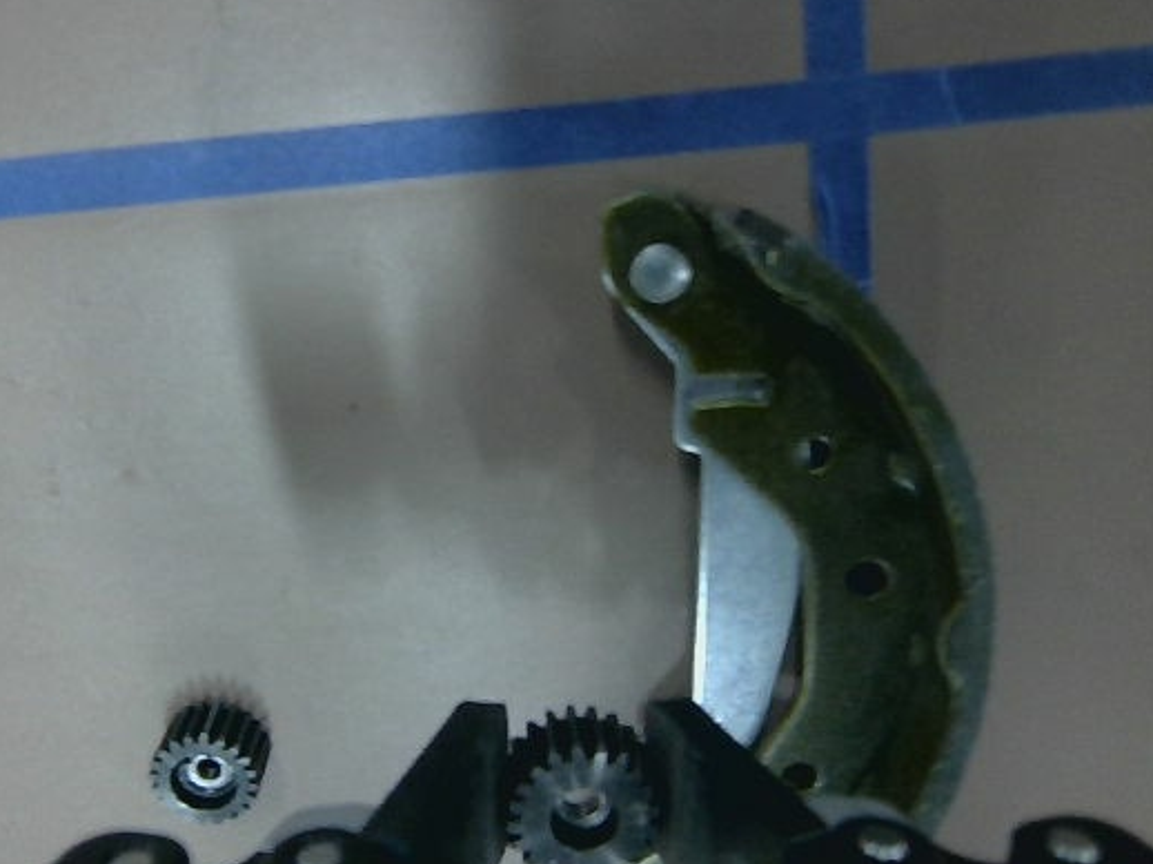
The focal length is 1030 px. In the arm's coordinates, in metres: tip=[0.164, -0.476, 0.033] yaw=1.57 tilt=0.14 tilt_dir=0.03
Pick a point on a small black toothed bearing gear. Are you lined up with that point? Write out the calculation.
Small black toothed bearing gear: at (208, 767)
Spot straight below the gripper: (573, 750)
Gap right in the picture ≈ -0.070 m
Gap up in the picture ≈ -0.030 m
Picture right, in the arm's axes = (cos(yaw), sin(yaw)) = (cos(1.57), sin(1.57)) = (0.001, 1.000)
Picture up, in the arm's axes = (-sin(yaw), cos(yaw)) = (-1.000, 0.001)
Move = gap right · picture right + gap up · picture up = -0.070 · (0.001, 1.000) + (-0.030) · (-1.000, 0.001) = (0.030, -0.070) m
New position = tip + move = (0.164, -0.476) + (0.030, -0.070) = (0.194, -0.546) m
Distance to move = √(0.030² + (-0.070)²) = 0.076 m
Lined up (within 0.02 m)? 0.076 ≥ 0.02, so no
